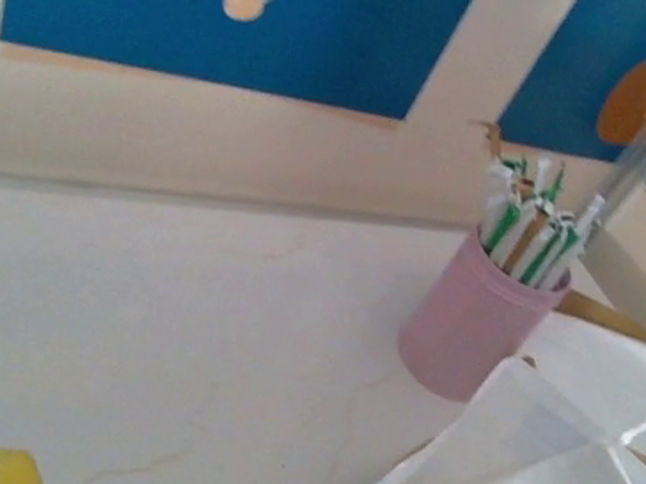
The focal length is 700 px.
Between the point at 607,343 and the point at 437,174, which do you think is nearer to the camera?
the point at 607,343

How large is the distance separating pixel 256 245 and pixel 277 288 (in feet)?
0.193

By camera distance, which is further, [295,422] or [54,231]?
[54,231]

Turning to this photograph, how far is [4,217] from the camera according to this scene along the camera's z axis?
2.073 ft

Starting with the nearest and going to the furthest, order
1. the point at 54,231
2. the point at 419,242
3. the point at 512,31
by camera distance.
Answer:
1. the point at 54,231
2. the point at 512,31
3. the point at 419,242

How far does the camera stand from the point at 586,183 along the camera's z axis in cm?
99.2

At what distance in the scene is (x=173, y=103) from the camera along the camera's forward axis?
68.9 centimetres

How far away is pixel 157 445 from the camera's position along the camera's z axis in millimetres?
528

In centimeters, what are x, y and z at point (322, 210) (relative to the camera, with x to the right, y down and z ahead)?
(0.0, -3.9, 85.0)

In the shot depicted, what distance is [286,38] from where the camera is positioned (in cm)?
67.4

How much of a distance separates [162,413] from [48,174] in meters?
0.290

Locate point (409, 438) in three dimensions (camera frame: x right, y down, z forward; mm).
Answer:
(78, 176, 626)

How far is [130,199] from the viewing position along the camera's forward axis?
0.715 metres

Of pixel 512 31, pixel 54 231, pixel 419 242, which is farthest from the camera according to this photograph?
pixel 419 242

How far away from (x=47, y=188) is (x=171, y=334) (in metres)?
0.200

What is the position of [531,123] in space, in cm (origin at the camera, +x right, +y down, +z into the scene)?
(26.4, -15.1, 86.3)

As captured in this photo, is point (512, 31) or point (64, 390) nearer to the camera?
point (64, 390)

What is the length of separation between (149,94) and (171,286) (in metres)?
0.185

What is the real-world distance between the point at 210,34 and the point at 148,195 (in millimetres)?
184

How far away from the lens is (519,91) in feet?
2.675

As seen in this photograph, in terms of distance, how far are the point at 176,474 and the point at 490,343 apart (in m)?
0.293

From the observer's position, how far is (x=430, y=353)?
0.666 m

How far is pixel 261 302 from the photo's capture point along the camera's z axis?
2.228 feet
